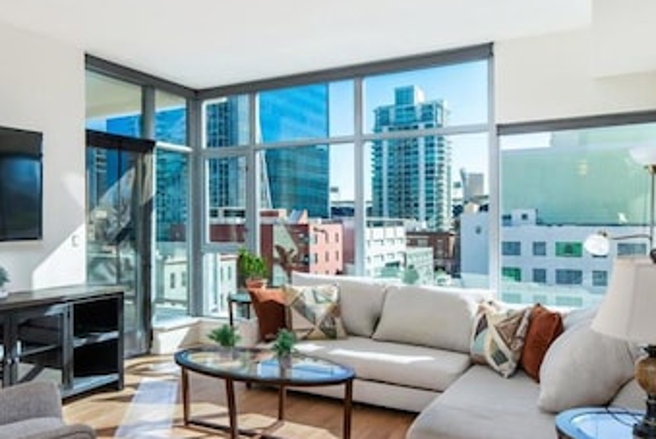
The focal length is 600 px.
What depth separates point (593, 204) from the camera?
5.13m

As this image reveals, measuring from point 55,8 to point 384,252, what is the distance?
135 inches

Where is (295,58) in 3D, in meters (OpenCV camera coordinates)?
(-0.33, -1.40, 5.50)

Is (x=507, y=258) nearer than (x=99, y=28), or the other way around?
(x=99, y=28)

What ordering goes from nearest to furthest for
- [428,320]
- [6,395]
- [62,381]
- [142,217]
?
[6,395], [62,381], [428,320], [142,217]

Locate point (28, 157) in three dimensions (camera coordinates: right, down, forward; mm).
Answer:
(-2118, -451, 4010)

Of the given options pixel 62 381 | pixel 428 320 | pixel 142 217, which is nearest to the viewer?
pixel 62 381

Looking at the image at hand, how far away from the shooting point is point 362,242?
5.82 m

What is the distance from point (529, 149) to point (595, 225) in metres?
0.77

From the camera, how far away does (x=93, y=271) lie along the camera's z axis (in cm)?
501

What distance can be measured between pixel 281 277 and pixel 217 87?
82.8 inches

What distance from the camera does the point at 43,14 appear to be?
13.1 ft

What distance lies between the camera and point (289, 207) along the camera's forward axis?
242 inches

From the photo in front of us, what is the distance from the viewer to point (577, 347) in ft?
9.82

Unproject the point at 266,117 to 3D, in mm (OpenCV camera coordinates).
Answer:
(-664, -1037, 6270)

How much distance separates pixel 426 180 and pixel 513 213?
0.77 metres

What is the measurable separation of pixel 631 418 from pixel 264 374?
5.55ft

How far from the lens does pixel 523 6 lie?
450 centimetres

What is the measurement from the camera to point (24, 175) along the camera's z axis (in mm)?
3974

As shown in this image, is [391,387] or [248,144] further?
[248,144]

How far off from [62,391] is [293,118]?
351 cm

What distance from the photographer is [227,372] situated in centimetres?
325
